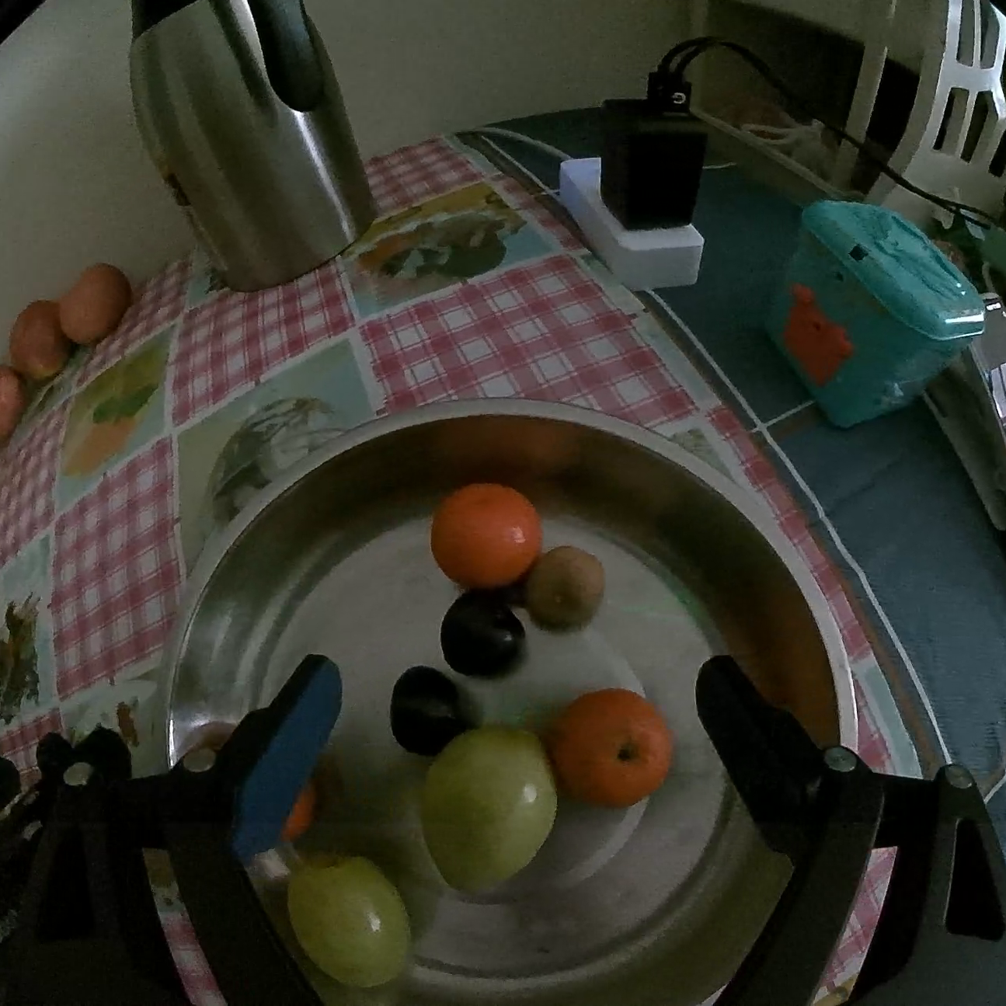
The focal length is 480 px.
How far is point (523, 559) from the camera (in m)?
0.152
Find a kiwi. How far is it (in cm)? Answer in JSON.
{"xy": [566, 585], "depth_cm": 15.0}
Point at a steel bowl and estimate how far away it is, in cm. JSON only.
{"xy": [246, 541], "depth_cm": 15.6}
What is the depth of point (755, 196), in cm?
27.2
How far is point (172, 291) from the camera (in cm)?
28.4
